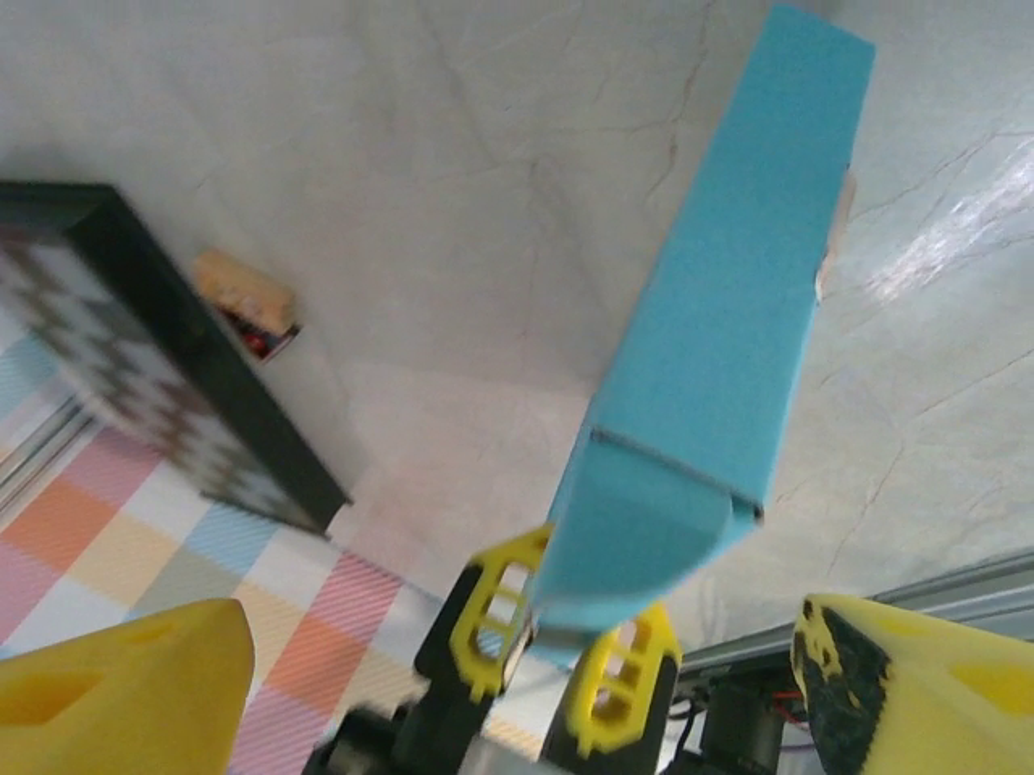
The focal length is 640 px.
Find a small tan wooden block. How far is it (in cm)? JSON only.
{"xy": [235, 286], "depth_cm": 37.5}
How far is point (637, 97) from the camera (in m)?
0.21
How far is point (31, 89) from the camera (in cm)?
33.4
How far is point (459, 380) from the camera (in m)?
0.38
